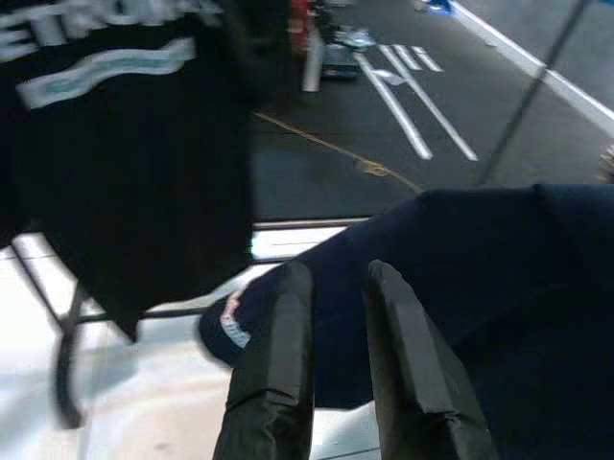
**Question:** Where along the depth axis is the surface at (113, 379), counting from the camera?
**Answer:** Along the camera's viewing axis, the surface at (113, 379) is 75.7 cm out.

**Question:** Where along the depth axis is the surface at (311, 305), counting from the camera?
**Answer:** Along the camera's viewing axis, the surface at (311, 305) is 7.8 cm out.

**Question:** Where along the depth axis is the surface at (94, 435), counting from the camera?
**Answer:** Along the camera's viewing axis, the surface at (94, 435) is 68.5 cm out.

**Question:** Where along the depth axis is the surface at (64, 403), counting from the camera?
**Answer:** Along the camera's viewing axis, the surface at (64, 403) is 64.3 cm out.

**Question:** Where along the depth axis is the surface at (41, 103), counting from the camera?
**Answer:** Along the camera's viewing axis, the surface at (41, 103) is 36.5 cm out.

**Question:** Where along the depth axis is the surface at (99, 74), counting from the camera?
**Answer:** Along the camera's viewing axis, the surface at (99, 74) is 38.6 cm out.

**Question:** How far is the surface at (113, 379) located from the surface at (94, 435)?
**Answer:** From the surface at (113, 379) to the surface at (94, 435) it is 10.2 cm.

